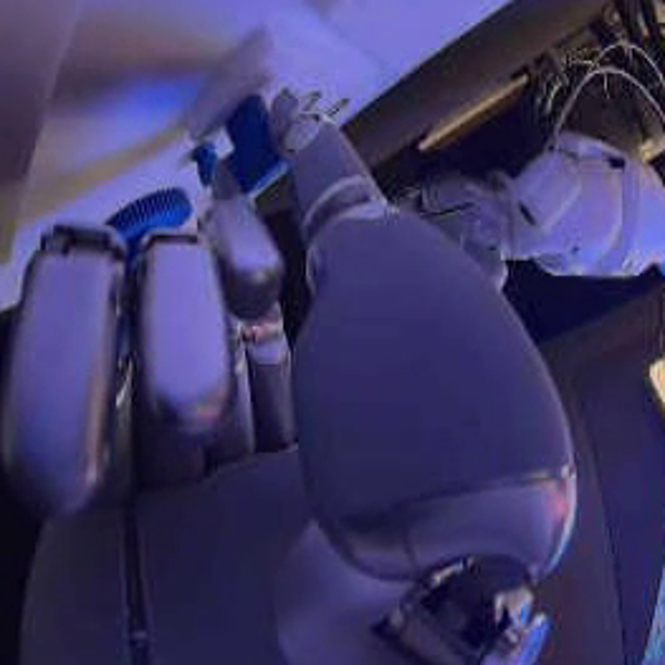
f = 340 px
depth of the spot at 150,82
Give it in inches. 3.3 in
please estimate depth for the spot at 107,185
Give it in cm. 12.4 cm
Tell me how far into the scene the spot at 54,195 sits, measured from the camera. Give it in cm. 10.1 cm
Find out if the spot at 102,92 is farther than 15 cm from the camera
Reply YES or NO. NO
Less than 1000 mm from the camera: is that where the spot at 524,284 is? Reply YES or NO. NO
